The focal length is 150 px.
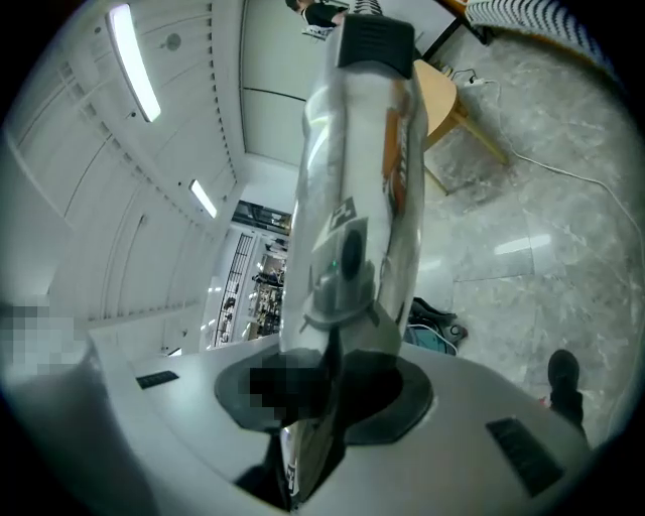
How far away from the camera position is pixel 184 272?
259.7 cm

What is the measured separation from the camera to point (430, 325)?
0.571m

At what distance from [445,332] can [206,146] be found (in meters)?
3.995

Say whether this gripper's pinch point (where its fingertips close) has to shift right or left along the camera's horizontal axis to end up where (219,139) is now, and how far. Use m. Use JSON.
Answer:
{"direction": "left", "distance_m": 2.187}

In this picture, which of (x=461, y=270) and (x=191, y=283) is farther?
(x=191, y=283)

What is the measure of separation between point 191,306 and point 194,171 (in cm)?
309.2

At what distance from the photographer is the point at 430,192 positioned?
91.3 centimetres

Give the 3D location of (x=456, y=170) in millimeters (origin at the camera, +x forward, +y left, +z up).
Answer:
(708, -836, 554)

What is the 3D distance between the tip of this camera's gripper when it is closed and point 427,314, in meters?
0.667

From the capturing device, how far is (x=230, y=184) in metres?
3.650

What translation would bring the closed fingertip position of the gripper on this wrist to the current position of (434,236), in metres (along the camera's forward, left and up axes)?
(0.732, -0.707, 0.191)

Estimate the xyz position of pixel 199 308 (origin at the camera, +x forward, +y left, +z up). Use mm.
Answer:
(3373, 3420, -1392)

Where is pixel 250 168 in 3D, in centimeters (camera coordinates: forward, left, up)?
(360.9, 202.4, 245.4)

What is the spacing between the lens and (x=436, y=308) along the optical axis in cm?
72.2

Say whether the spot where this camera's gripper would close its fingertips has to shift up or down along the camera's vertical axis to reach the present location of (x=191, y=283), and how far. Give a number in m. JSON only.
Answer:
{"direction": "down", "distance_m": 0.557}

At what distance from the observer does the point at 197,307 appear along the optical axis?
10.720ft

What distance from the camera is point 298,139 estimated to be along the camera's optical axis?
2785 mm

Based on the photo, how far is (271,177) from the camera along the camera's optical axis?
154.35 inches

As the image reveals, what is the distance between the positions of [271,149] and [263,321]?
5579mm

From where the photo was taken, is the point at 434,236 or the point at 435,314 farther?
the point at 434,236

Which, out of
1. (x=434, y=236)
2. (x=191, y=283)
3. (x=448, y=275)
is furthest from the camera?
(x=191, y=283)

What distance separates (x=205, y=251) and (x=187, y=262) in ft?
2.444

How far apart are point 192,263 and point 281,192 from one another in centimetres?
321.7

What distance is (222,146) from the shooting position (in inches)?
100.64

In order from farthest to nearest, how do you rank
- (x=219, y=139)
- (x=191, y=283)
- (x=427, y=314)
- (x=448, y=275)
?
(x=191, y=283) > (x=219, y=139) > (x=448, y=275) > (x=427, y=314)

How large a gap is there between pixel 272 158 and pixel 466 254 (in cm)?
429.1

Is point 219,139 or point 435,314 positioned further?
point 219,139
